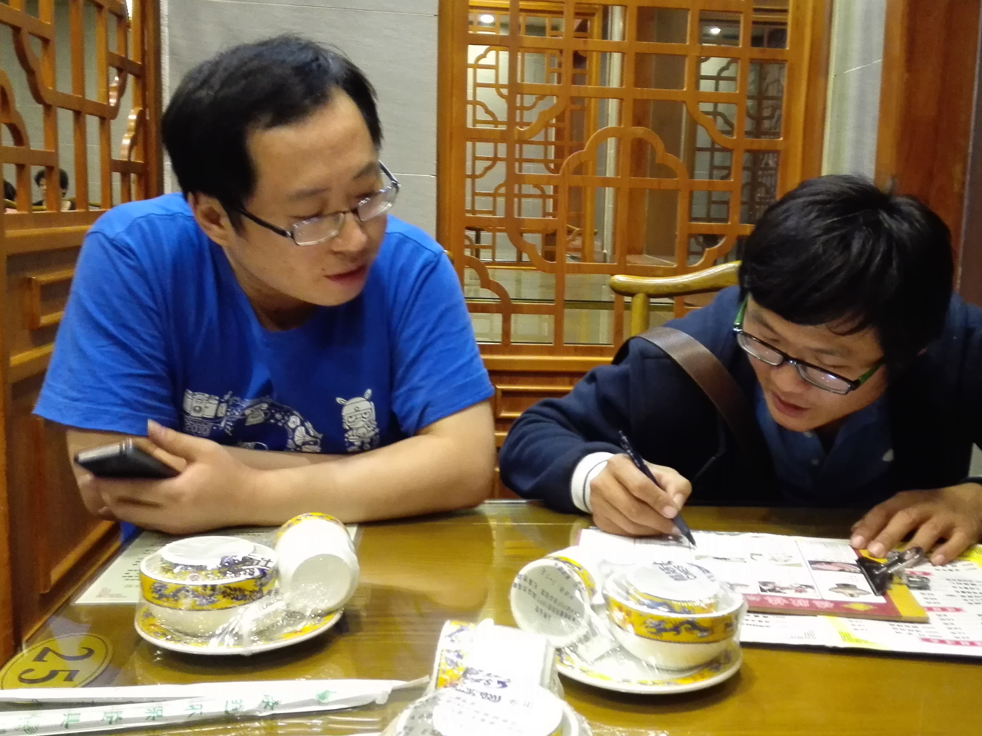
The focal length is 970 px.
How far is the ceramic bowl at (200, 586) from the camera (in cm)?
72.5
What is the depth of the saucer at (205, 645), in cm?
75.4
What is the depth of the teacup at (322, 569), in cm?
80.4
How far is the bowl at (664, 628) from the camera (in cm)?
70.4
